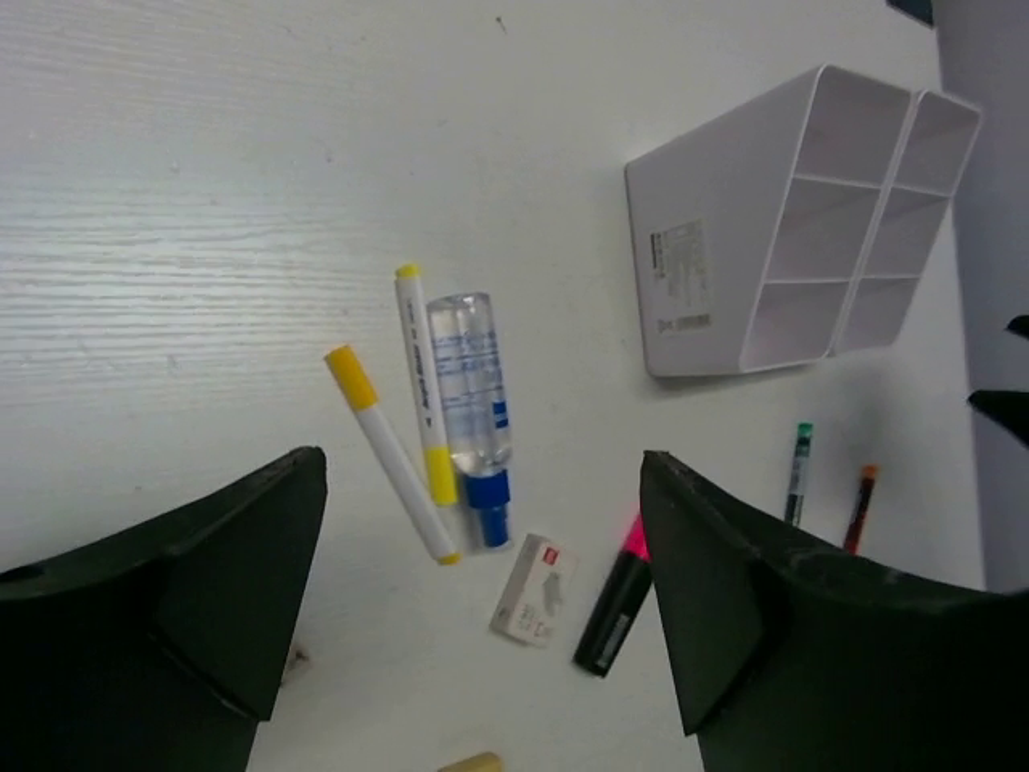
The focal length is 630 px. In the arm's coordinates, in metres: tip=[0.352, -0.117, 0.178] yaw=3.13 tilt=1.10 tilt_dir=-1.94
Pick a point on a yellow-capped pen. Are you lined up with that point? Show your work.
Yellow-capped pen: at (409, 274)
Spot straight below the gripper: (284, 458)
Gap right in the image ≈ 0.056 m
Gap up in the image ≈ 0.093 m
Image right, in the arm's axes = (cos(yaw), sin(yaw)) = (cos(3.13), sin(3.13)) = (-1.000, 0.012)
Image up, in the arm's axes = (-sin(yaw), cos(yaw)) = (-0.012, -1.000)
Move = gap right × image right + gap up × image up = 0.056 × (-1.000, 0.012) + 0.093 × (-0.012, -1.000) = (-0.057, -0.092) m
Target = tip + move = (0.352, -0.117) + (-0.057, -0.092) = (0.295, -0.209) m
Distance to move = √((-0.057)² + (-0.092)²) = 0.108 m
Lined up (within 0.02 m)? 0.108 ≥ 0.02, so no
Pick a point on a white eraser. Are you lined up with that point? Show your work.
White eraser: at (534, 595)
Spot straight below the gripper: (284, 458)
Gap right in the image ≈ 0.131 m
Gap up in the image ≈ -0.073 m
Image right, in the arm's axes = (cos(yaw), sin(yaw)) = (cos(3.13), sin(3.13)) = (-1.000, 0.012)
Image up, in the arm's axes = (-sin(yaw), cos(yaw)) = (-0.012, -1.000)
Move = gap right × image right + gap up × image up = 0.131 × (-1.000, 0.012) + (-0.073) × (-0.012, -1.000) = (-0.130, 0.075) m
Target = tip + move = (0.352, -0.117) + (-0.130, 0.075) = (0.222, -0.042) m
Distance to move = √((-0.130)² + 0.075²) = 0.150 m
Lined up (within 0.02 m)? 0.150 ≥ 0.02, so no
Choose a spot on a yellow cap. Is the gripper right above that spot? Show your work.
Yellow cap: at (344, 365)
Spot straight below the gripper: (284, 458)
Gap right in the image ≈ 0.025 m
Gap up in the image ≈ 0.044 m
Image right, in the arm's axes = (cos(yaw), sin(yaw)) = (cos(3.13), sin(3.13)) = (-1.000, 0.012)
Image up, in the arm's axes = (-sin(yaw), cos(yaw)) = (-0.012, -1.000)
Move = gap right × image right + gap up × image up = 0.025 × (-1.000, 0.012) + 0.044 × (-0.012, -1.000) = (-0.026, -0.044) m
Target = tip + move = (0.352, -0.117) + (-0.026, -0.044) = (0.326, -0.161) m
Distance to move = √((-0.026)² + (-0.044)²) = 0.051 m
Lined up (within 0.02 m)? 0.051 ≥ 0.02, so no
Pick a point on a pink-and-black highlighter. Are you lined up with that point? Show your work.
Pink-and-black highlighter: at (627, 587)
Spot straight below the gripper: (284, 458)
Gap right in the image ≈ 0.202 m
Gap up in the image ≈ -0.077 m
Image right, in the arm's axes = (cos(yaw), sin(yaw)) = (cos(3.13), sin(3.13)) = (-1.000, 0.012)
Image up, in the arm's axes = (-sin(yaw), cos(yaw)) = (-0.012, -1.000)
Move = gap right × image right + gap up × image up = 0.202 × (-1.000, 0.012) + (-0.077) × (-0.012, -1.000) = (-0.201, 0.079) m
Target = tip + move = (0.352, -0.117) + (-0.201, 0.079) = (0.151, -0.038) m
Distance to move = √((-0.201)² + 0.079²) = 0.216 m
Lined up (within 0.02 m)? 0.216 ≥ 0.02, so no
